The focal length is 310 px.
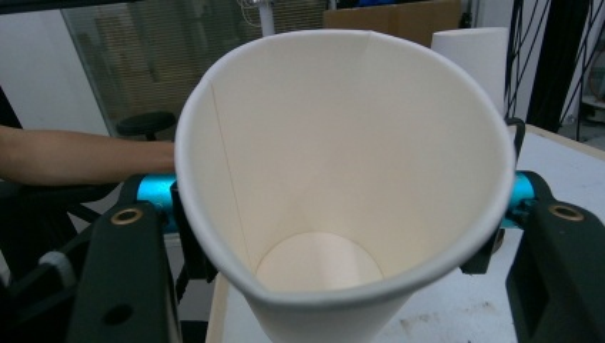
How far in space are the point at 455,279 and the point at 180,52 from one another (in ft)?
7.017

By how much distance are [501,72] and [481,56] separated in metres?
0.026

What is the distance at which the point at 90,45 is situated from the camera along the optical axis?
1.927m

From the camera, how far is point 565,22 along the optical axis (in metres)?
1.062

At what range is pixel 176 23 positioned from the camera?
1915mm

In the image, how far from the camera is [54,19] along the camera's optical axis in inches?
74.01

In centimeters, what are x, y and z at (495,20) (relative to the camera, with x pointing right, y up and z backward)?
(114.6, 88.9, -182.1)

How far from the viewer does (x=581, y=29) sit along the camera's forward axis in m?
1.049

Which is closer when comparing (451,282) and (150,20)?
(451,282)

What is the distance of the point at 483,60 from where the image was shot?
0.232 meters

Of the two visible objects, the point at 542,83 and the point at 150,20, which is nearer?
the point at 542,83

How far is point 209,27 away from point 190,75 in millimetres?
327

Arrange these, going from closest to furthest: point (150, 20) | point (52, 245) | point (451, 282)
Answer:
point (451, 282) → point (52, 245) → point (150, 20)

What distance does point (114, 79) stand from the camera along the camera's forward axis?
2.026 meters

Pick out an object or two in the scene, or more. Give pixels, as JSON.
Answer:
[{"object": "cup", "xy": [343, 179]}]

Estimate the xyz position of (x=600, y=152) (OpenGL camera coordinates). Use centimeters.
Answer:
(43.2, 2.7, -44.8)

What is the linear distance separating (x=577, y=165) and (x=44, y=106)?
2.728 meters

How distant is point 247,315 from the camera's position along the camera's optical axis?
0.260 m
